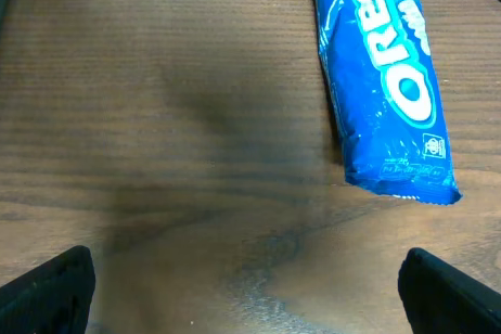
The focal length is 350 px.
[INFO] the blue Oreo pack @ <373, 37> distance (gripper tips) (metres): 0.13
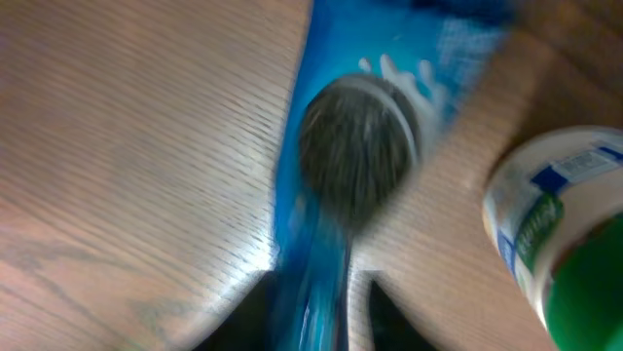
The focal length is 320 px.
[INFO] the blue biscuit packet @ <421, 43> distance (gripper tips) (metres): 0.09
